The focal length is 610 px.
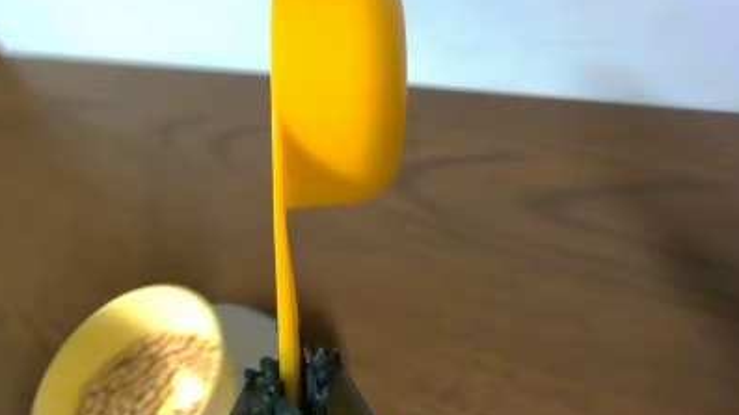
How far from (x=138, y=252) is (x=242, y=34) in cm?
24.5

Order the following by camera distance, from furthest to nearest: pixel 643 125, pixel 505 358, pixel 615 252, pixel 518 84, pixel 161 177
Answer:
pixel 161 177 → pixel 518 84 → pixel 643 125 → pixel 615 252 → pixel 505 358

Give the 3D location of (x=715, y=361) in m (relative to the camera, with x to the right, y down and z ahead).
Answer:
(0.174, 0.079, 0.335)

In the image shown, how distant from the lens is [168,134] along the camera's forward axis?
0.61 m

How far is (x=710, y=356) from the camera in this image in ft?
1.11

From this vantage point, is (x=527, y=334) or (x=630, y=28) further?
(x=630, y=28)

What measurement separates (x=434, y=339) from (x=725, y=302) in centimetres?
15.5

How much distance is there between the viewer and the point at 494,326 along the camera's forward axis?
1.233 ft

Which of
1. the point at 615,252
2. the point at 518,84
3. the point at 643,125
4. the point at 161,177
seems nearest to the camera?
the point at 615,252

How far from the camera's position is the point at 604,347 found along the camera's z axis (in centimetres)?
35.2

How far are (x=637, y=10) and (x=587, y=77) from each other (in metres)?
0.06

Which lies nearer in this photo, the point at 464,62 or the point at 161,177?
the point at 464,62

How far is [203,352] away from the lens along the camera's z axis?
352mm

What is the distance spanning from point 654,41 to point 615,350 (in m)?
0.21

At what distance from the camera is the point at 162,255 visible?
49.4 centimetres

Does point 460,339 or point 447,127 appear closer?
point 460,339

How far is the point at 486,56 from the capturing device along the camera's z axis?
0.49m

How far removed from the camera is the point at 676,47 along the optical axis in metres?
0.42

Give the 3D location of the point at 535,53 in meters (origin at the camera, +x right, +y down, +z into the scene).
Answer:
(0.120, -0.115, 0.468)

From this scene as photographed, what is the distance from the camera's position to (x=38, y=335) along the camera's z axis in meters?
0.47

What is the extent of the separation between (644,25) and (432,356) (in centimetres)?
25.4

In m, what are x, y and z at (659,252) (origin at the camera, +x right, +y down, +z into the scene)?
(0.169, 0.026, 0.384)

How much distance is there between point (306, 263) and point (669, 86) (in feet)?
0.92
